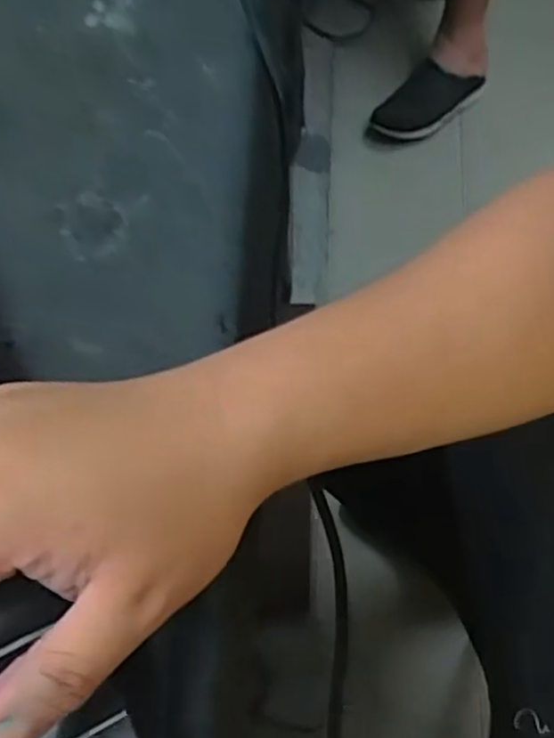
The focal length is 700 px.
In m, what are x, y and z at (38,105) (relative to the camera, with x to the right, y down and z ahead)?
(-0.115, -0.129, 0.431)

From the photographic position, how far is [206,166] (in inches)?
15.57

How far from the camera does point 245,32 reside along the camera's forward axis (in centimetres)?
44.8

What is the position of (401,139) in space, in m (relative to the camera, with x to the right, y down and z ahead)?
(0.253, -0.420, 1.417)

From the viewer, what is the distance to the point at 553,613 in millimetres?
487

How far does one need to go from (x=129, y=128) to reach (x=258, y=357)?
17.9 cm

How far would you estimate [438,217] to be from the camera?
160.7 centimetres

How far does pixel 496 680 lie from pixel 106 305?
15.05 inches

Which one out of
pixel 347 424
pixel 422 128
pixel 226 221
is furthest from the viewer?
pixel 422 128

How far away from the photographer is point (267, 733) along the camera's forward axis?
2.977ft

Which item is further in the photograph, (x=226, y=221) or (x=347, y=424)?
(x=226, y=221)

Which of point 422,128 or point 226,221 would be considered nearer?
point 226,221

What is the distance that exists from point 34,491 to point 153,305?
14.2cm

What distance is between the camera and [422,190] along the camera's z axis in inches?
60.80

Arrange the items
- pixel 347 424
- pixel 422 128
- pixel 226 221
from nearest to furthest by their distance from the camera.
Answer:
pixel 347 424, pixel 226 221, pixel 422 128

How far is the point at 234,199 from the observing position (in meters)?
0.386

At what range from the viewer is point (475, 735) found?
90.2 cm

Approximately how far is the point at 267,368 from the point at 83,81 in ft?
0.776

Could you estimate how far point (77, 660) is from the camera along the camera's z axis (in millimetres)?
220

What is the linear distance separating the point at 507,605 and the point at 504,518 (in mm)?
70

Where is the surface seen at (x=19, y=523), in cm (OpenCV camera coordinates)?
(-7.3, 4.8, 22.1)

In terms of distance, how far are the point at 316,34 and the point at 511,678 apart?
1.319 meters
